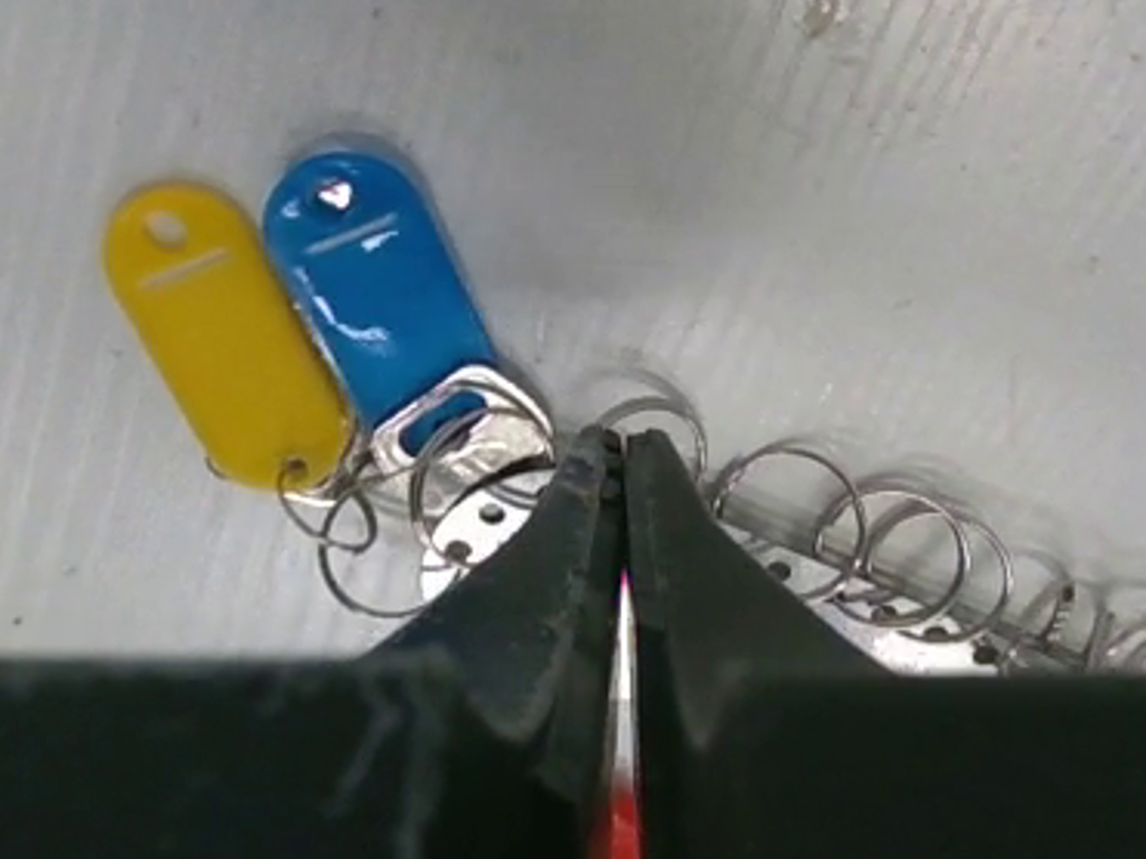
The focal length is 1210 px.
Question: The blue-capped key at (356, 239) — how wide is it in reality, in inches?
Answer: 0.9 in

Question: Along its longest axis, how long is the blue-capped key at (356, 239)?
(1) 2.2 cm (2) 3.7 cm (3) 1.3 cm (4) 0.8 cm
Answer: 2

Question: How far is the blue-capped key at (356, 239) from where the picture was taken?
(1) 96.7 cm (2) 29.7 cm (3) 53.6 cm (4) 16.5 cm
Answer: 4

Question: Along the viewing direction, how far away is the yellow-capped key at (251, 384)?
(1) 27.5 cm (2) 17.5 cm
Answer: 2

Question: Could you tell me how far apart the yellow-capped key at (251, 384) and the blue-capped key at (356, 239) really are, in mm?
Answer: 29 mm

